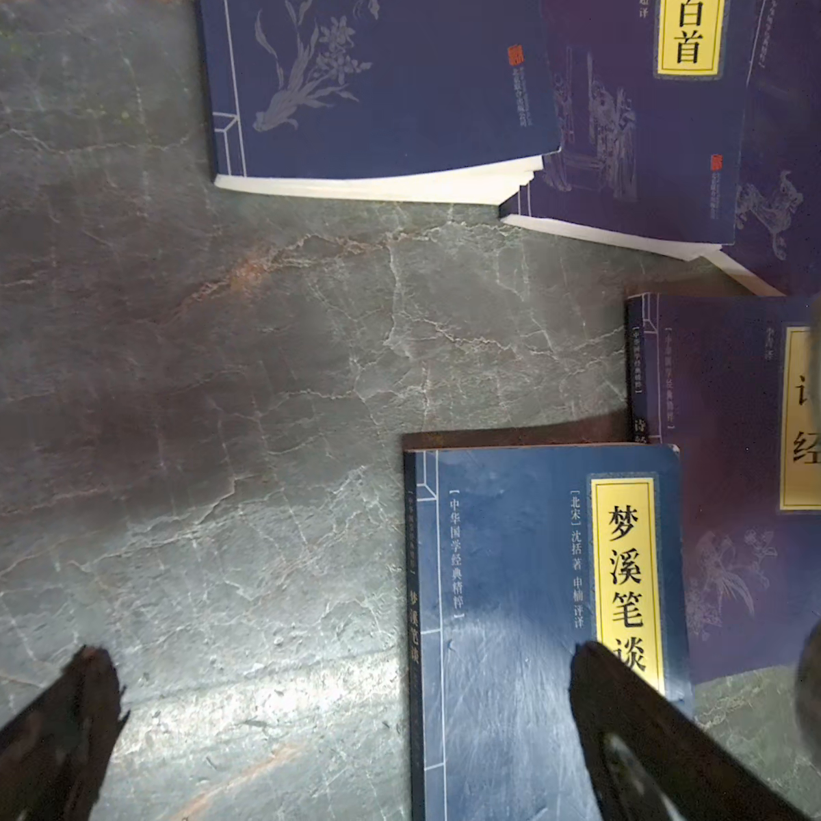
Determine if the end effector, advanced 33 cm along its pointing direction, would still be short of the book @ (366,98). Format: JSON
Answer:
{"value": false}
